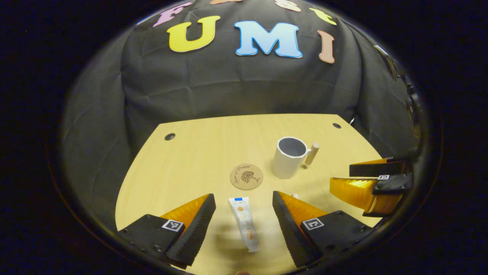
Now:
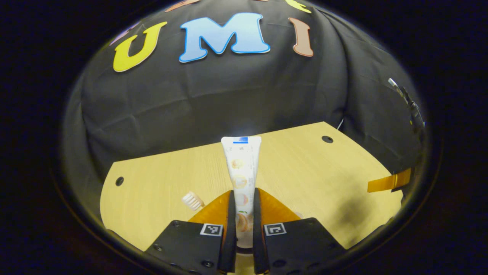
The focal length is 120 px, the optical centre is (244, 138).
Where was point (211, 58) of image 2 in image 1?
[260, 55]
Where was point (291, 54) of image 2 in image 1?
[317, 60]
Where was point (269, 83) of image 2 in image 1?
[299, 79]
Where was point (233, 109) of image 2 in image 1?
[271, 94]
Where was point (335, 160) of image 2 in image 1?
[338, 136]
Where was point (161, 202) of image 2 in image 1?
[220, 144]
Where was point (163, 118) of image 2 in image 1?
[217, 93]
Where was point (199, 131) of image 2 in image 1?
[243, 106]
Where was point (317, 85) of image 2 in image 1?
[335, 86]
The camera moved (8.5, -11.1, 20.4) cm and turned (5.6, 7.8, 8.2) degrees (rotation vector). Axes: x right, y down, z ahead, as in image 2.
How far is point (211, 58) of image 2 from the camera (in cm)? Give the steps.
In image 1: (260, 55)
Lens distortion: too large to triangulate
Depth ~ 40.7 cm
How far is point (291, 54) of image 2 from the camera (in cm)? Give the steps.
In image 1: (317, 60)
Lens distortion: too large to triangulate
Depth ~ 45.3 cm
